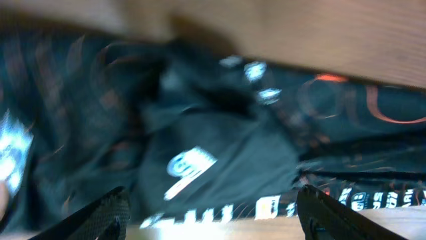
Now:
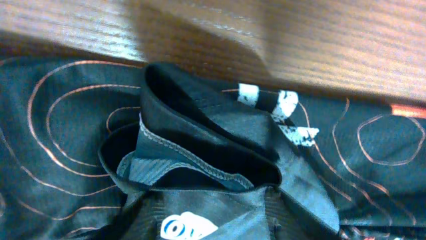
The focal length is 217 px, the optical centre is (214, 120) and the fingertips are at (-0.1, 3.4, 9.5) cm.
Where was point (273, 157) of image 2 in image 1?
[253, 101]
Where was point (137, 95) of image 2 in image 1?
[159, 62]
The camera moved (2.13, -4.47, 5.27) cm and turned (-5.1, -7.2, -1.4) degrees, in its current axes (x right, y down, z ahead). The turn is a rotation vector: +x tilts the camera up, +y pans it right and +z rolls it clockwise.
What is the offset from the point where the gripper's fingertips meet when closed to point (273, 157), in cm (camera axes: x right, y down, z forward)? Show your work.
Match in image 1: (253, 101)
Lens distortion: small
With the camera's turn undone = (253, 101) rotated by (5.1, 7.2, 1.4) degrees = (283, 82)
Shift in y = 82 - 157 = -75 px
Pixels from centre = 82 - 120 = -38 px
Depth = (focal length × move down - pixels from centre × move ahead) / shift = (217 × (-4.47) - (-38) × 5.27) / (-75) = (-969.99 - (-200.26)) / (-75) = -769.73 / (-75) = 10.3 cm
Right of the camera = (x - centre x) × depth / focal length = (273 - 214) × 10.3 / 217 = 2.8 cm
Down from the camera = (y - centre y) × depth / focal length = (157 - 120) × 10.3 / 217 = 1.8 cm
From the fingertips = (right, down, depth) - fingertips = (2.8, 1.8, 10.3) - (-0.1, 3.4, 9.5) = (2.9, -1.6, 0.8) cm
Would closing now pinch that exact spot? maybe
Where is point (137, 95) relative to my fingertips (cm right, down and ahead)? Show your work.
Match in image 1: (159, 62)
Lens distortion: small
With the camera's turn undone = (159, 62) rotated by (5.1, 7.2, 1.4) degrees = (188, 41)
Shift in y = 41 - 95 = -54 px
Pixels from centre = 41 - 120 = -79 px
Depth = (focal length × move down - pixels from centre × move ahead) / shift = (217 × (-4.47) - (-79) × 5.27) / (-54) = (-969.99 - (-416.33)) / (-54) = -553.66 / (-54) = 10.3 cm
Right of the camera = (x - centre x) × depth / focal length = (137 - 214) × 10.3 / 217 = -3.7 cm
Down from the camera = (y - centre y) × depth / focal length = (95 - 120) × 10.3 / 217 = -1.2 cm
From the fingertips = (right, down, depth) - fingertips = (-3.7, -1.2, 10.3) - (-0.1, 3.4, 9.5) = (-3.6, -4.6, 0.8) cm
Would closing now pinch that exact spot? no
